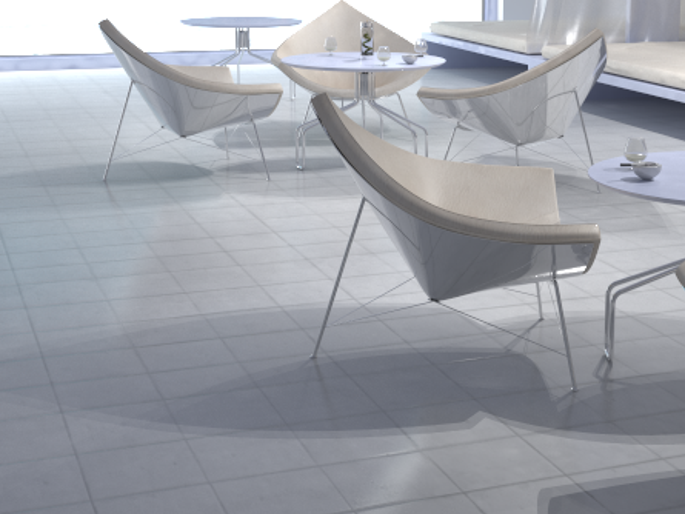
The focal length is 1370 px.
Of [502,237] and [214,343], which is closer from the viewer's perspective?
[502,237]

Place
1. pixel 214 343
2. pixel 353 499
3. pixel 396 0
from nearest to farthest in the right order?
pixel 353 499 < pixel 214 343 < pixel 396 0

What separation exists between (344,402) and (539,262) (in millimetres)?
621

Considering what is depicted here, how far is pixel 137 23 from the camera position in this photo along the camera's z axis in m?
13.0

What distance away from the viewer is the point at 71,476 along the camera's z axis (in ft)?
10.4

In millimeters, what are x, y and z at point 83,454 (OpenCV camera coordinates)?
(-591, 453, 3298)

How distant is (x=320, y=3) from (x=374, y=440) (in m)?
10.6

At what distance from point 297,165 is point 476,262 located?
3.43 m

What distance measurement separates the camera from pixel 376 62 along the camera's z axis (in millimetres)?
6719

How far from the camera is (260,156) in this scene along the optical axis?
723 cm

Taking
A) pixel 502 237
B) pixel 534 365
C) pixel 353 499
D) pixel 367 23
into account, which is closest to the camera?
pixel 353 499

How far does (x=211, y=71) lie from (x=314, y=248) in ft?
7.07

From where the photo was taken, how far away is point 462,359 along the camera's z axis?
3.90m

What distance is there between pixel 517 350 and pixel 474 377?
277 mm

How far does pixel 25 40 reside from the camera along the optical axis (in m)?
12.7

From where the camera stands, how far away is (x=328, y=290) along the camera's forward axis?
465cm

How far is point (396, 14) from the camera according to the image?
13.7 m

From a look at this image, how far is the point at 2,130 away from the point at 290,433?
523 cm

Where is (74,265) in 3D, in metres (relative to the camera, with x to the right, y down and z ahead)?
(-0.94, 0.02, 5.03)

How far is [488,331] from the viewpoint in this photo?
13.6 ft

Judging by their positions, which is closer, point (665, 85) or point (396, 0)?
point (665, 85)

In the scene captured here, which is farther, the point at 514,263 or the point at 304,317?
the point at 304,317

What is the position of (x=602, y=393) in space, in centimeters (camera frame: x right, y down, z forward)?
(69, 36, 360)
